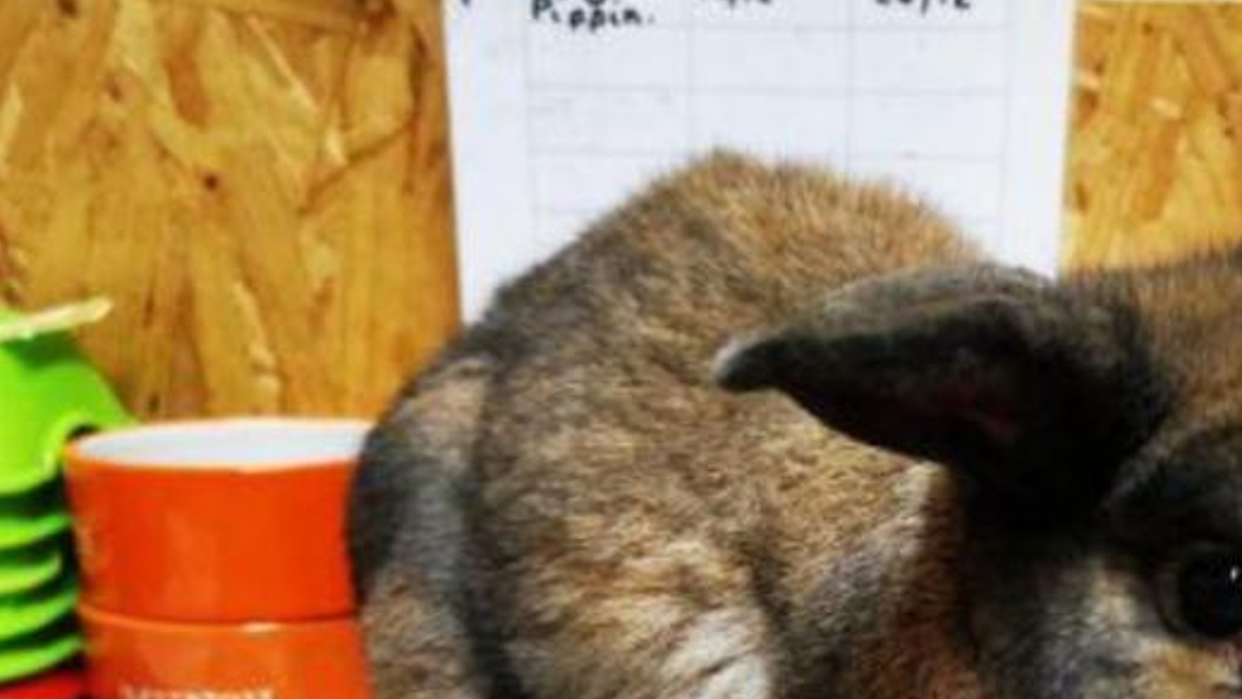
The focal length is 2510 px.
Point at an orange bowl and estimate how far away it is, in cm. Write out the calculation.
Location: (216, 518)
Opposite edges: (72, 520), (345, 515)
Size in the image = sqrt((345 - 72)^2 + (520 - 515)^2) = 273 px
Real size ≈ 8.1 cm
Distance = focal length * real size / size in the image = 2510 * 8.1 / 273 = 74.5 cm
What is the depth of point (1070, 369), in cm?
49.4
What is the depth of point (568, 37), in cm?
76.0
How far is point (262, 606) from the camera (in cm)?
75.4
